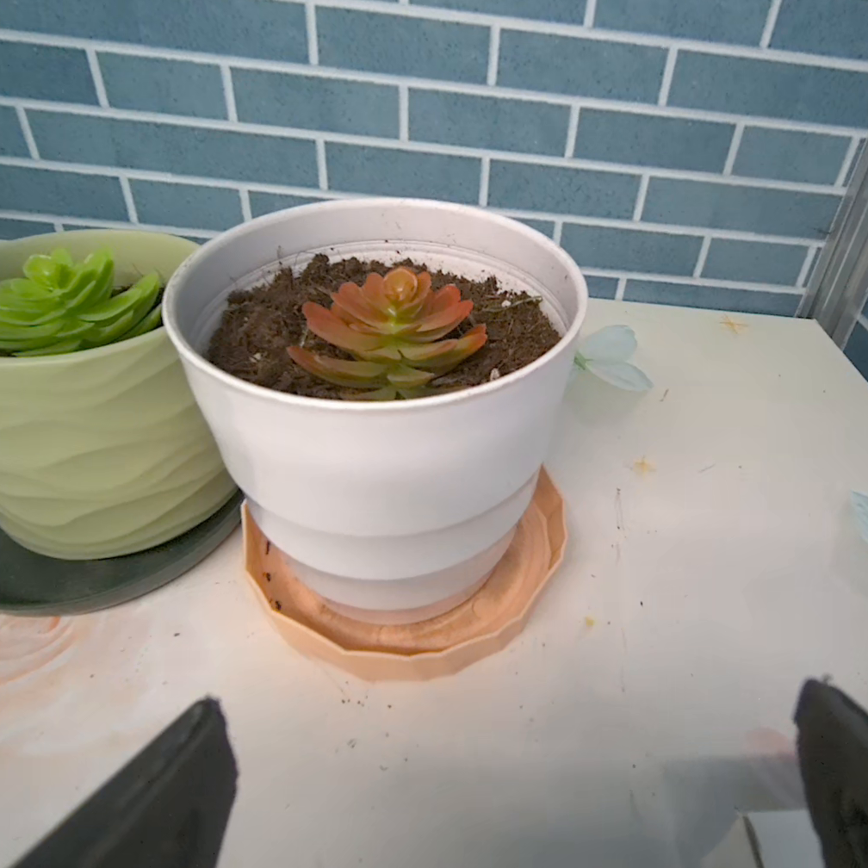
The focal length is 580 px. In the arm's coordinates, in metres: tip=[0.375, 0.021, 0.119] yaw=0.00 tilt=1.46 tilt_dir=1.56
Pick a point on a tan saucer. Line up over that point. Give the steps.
Tan saucer: at (425, 650)
Going straight down, the gripper lands: below the picture
Error right in the picture ≈ -0.020 m
Error up in the picture ≈ 0.081 m
Picture right, in the arm's axes = (cos(yaw), sin(yaw)) = (cos(0.00), sin(0.00)) = (1.000, 0.000)
Picture up, in the arm's axes = (-sin(yaw), cos(yaw)) = (0.000, 1.000)
Move = error right * picture right + error up * picture up = -0.020 * (1.000, 0.000) + 0.081 * (0.000, 1.000) = (-0.020, 0.081) m
New position = tip + move = (0.375, 0.021) + (-0.020, 0.081) = (0.355, 0.102) m
Distance to move = sqrt((-0.020)^2 + 0.081^2) = 0.083 m
Lined up before moving (within 0.02 m)? 0.083 >= 0.02, so no
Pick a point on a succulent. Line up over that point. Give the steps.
Succulent: at (391, 319)
Going straight down, the gripper lands: below the picture
Error right in the picture ≈ -0.038 m
Error up in the picture ≈ 0.121 m
Picture right, in the arm's axes = (cos(yaw), sin(yaw)) = (cos(0.00), sin(0.00)) = (1.000, 0.000)
Picture up, in the arm's axes = (-sin(yaw), cos(yaw)) = (0.000, 1.000)
Move = error right * picture right + error up * picture up = -0.038 * (1.000, 0.000) + 0.121 * (0.000, 1.000) = (-0.038, 0.121) m
New position = tip + move = (0.375, 0.021) + (-0.038, 0.121) = (0.337, 0.142) m
Distance to move = sqrt((-0.038)^2 + 0.121^2) = 0.127 m
Lined up before moving (within 0.02 m)? 0.127 >= 0.02, so no
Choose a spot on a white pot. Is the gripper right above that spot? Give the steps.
White pot: at (385, 488)
Going straight down, the gripper lands: below the picture
Error right in the picture ≈ -0.031 m
Error up in the picture ≈ 0.066 m
Picture right, in the arm's axes = (cos(yaw), sin(yaw)) = (cos(0.00), sin(0.00)) = (1.000, 0.000)
Picture up, in the arm's axes = (-sin(yaw), cos(yaw)) = (0.000, 1.000)
Move = error right * picture right + error up * picture up = -0.031 * (1.000, 0.000) + 0.066 * (0.000, 1.000) = (-0.031, 0.066) m
New position = tip + move = (0.375, 0.021) + (-0.031, 0.066) = (0.344, 0.087) m
Distance to move = sqrt((-0.031)^2 + 0.066^2) = 0.073 m
Lined up (within 0.02 m)? 0.073 >= 0.02, so no
